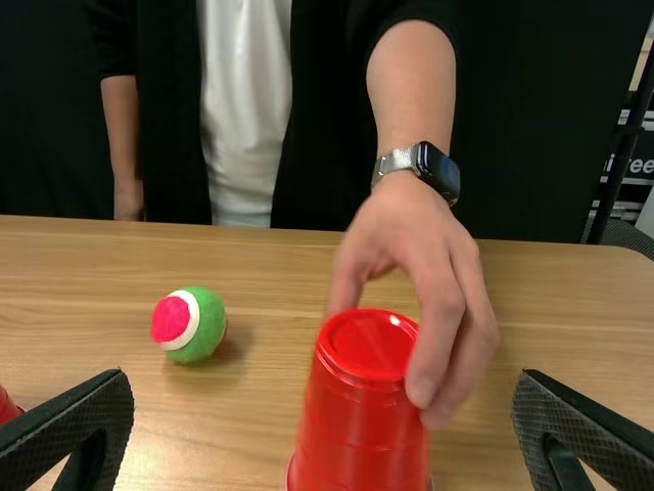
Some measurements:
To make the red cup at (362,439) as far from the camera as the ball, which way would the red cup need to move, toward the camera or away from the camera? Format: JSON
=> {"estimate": "away from the camera"}
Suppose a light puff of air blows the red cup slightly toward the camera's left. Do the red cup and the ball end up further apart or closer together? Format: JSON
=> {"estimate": "closer together"}
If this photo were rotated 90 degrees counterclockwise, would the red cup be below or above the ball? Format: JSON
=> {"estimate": "above"}
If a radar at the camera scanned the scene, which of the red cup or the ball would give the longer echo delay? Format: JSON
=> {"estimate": "the ball"}
